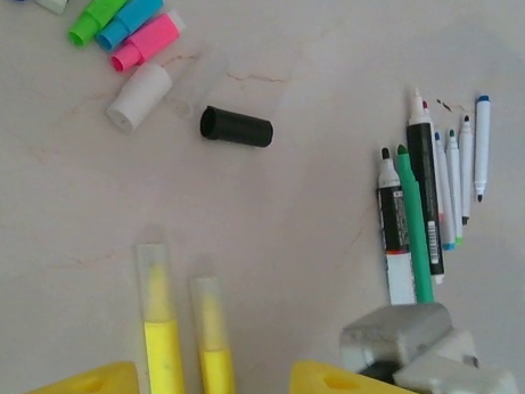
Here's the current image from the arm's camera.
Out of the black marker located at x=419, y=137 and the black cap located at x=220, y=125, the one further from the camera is the black marker.
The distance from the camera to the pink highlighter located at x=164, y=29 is 21 cm.
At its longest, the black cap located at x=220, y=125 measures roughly 4 cm.
